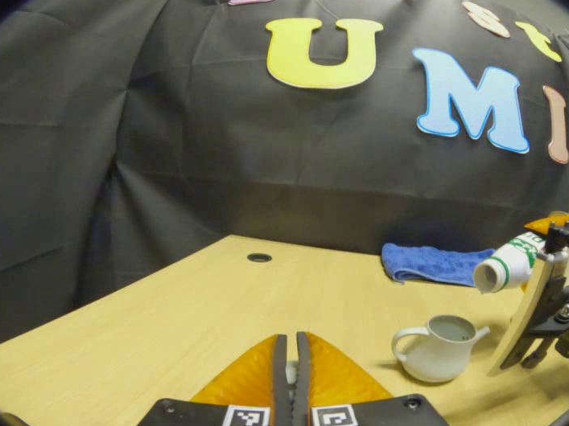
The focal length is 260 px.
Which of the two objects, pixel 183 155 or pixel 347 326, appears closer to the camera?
pixel 347 326

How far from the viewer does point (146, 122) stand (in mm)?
692

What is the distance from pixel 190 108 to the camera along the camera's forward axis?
2.221 ft

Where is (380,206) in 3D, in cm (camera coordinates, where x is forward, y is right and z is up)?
(64.5, 25.5, 2.2)

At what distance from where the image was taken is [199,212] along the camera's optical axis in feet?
2.474

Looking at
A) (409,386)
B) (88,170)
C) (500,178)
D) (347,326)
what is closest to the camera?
(409,386)

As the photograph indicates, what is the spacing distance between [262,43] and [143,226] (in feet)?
2.566

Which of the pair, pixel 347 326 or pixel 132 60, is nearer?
pixel 347 326

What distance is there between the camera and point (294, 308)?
370 mm

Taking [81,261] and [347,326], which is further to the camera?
[81,261]

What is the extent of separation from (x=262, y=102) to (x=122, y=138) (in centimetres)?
49.1

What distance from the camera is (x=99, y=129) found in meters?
0.622

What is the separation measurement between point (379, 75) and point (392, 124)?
7.10 inches

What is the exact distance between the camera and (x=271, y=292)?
418 mm

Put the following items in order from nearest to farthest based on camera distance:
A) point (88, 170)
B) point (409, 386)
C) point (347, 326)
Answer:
point (409, 386) → point (347, 326) → point (88, 170)

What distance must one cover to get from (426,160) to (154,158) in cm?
80.4

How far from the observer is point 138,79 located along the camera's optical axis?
2.212ft

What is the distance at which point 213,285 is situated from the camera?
0.420 metres

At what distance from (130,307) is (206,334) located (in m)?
0.129

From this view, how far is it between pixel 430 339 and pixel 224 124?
721 millimetres

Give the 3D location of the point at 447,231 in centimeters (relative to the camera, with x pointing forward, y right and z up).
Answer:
(60.9, 45.9, -5.7)

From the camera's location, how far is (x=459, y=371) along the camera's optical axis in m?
0.175

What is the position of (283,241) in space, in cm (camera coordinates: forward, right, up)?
(73.3, -0.2, -9.4)
